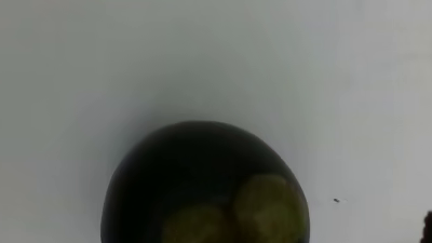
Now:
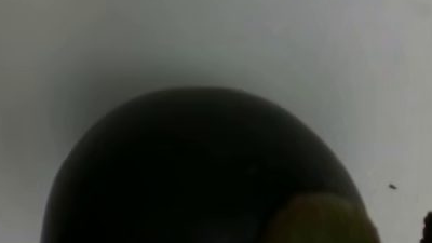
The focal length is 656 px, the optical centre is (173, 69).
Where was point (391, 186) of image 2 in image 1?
[335, 199]
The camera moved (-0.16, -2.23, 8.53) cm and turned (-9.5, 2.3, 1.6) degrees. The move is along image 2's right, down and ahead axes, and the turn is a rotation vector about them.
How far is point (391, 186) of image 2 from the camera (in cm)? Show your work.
In image 1: (335, 199)
Lens distortion: small
With the camera's turn undone = (335, 199) rotated by (9.5, -2.3, -1.6) degrees = (307, 84)
Shift in y = 84 - 186 = -102 px
Pixels from centre = 84 - 69 = 15 px
Depth = (focal length * move down - pixels from centre * move ahead) / shift = (656 * (-2.23) - 15 * 8.53) / (-102) = (-1462.88 - 127.95) / (-102) = -1590.83 / (-102) = 15.6 cm
